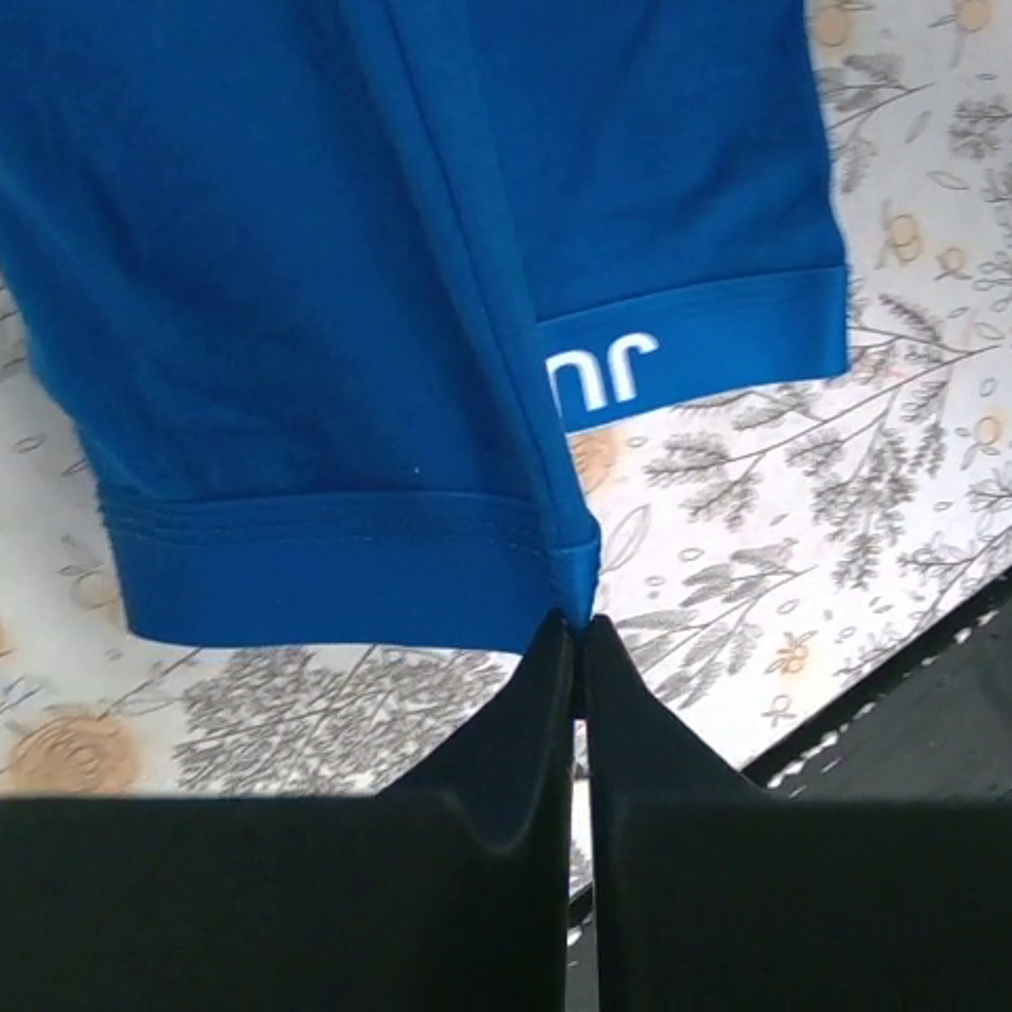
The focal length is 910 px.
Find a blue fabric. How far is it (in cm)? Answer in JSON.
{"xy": [359, 211], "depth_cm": 17.2}
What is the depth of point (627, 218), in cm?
23.6
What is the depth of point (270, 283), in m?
0.177
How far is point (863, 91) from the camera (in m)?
0.256
